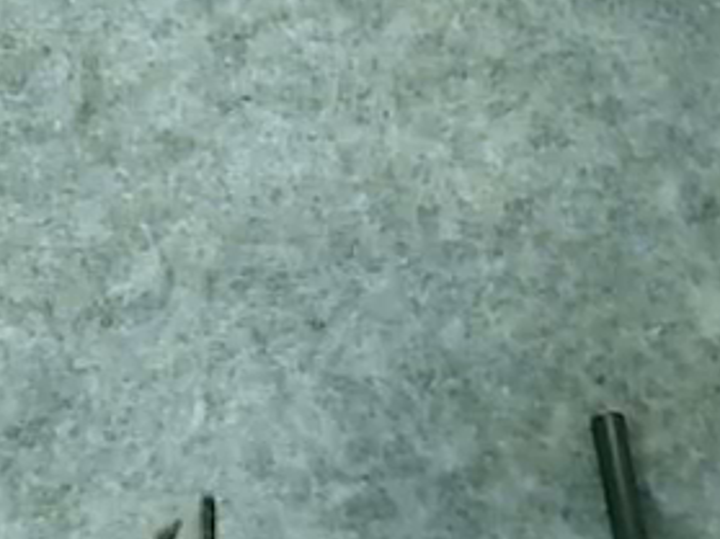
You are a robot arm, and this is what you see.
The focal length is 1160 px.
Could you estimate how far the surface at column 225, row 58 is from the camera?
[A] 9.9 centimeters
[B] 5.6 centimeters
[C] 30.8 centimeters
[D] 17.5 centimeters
D
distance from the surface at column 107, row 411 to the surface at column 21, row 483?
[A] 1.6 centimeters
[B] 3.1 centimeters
A
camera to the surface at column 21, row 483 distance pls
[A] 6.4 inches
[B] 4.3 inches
A
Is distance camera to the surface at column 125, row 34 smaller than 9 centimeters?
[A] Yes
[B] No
B
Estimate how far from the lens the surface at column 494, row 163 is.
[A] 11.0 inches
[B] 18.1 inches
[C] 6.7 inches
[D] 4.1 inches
C
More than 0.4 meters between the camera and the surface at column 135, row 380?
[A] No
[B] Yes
A
